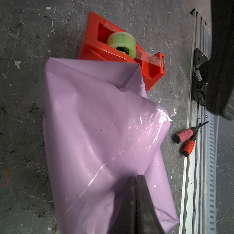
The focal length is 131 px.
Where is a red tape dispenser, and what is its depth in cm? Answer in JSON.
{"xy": [104, 50], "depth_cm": 18.7}
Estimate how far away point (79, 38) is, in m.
0.24
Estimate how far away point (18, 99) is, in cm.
17.4
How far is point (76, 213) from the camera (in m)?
0.08
